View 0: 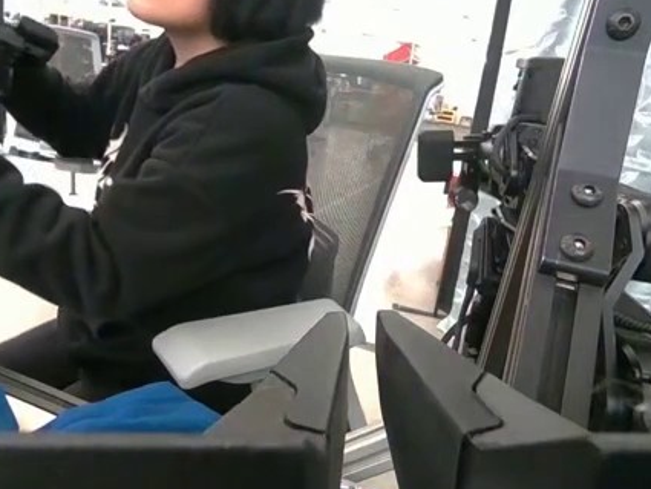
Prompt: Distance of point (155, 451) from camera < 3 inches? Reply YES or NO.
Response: YES.

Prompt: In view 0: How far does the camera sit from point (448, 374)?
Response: 2.9 inches.

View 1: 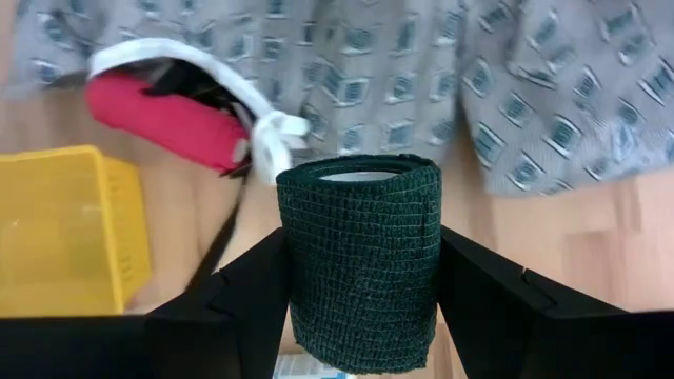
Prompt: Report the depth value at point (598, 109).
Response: 7.6 inches.

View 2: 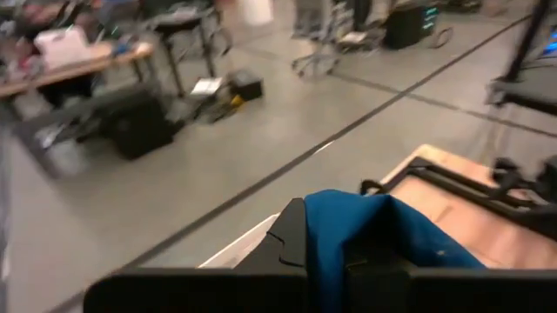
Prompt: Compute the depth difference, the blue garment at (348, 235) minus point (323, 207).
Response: -0.9 inches.

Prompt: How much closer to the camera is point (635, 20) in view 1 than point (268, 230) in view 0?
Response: 11.2 inches.

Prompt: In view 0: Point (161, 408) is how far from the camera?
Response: 11.5 inches.

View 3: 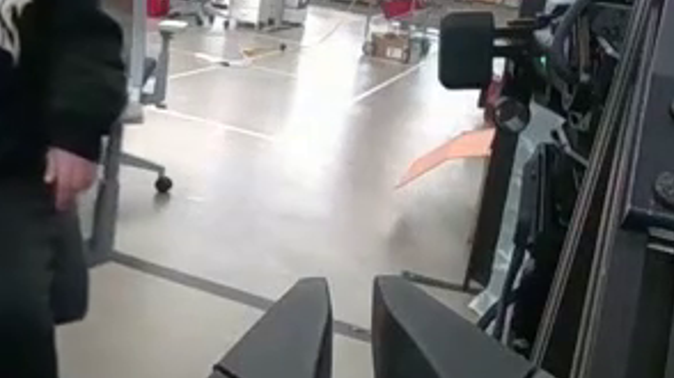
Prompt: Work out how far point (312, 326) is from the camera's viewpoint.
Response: 3.4 inches.

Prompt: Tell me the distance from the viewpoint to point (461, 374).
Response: 3.0 inches.

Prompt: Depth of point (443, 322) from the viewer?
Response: 3.5 inches.

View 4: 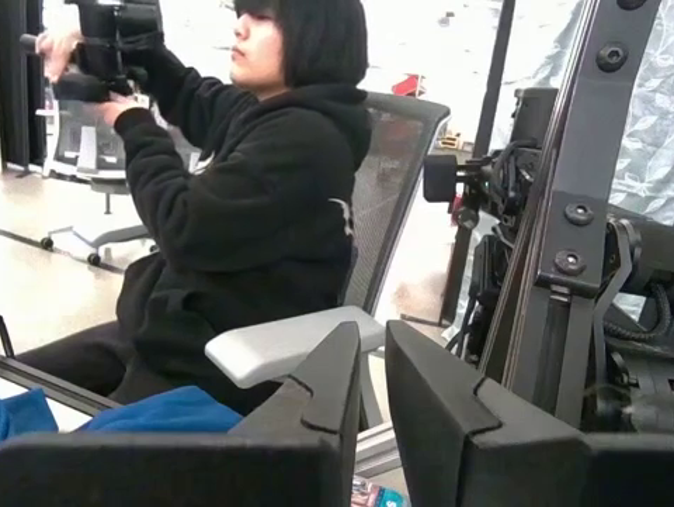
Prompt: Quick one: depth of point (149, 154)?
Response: 21.7 inches.

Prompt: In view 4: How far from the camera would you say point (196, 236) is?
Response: 19.5 inches.

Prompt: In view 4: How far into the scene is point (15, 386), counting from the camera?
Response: 13.5 inches.

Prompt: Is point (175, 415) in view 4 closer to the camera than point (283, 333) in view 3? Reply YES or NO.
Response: NO.

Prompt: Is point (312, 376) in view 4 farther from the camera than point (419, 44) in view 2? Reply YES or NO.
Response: NO.

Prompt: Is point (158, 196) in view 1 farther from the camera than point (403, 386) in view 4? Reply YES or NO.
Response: YES.

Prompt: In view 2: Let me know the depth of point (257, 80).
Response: 128.8 inches.

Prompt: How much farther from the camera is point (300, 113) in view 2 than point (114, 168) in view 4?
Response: 23.7 inches.

